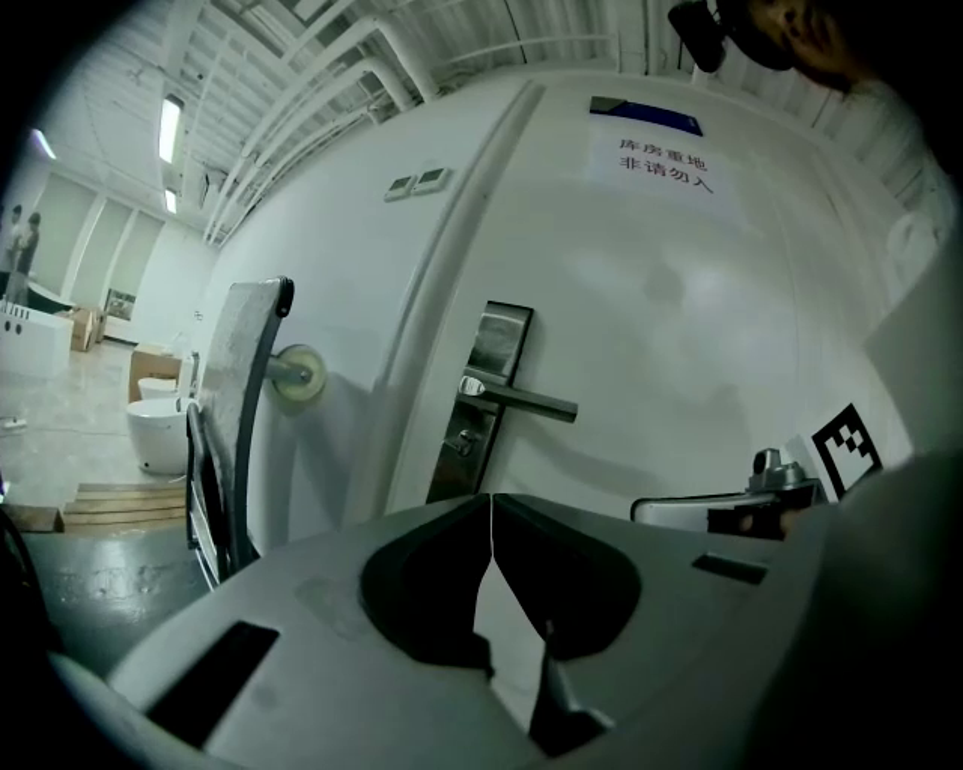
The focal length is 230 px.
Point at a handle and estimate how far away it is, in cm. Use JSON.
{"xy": [549, 408], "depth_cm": 21.7}
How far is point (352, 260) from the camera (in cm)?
49.2
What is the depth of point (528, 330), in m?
0.302
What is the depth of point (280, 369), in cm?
35.1
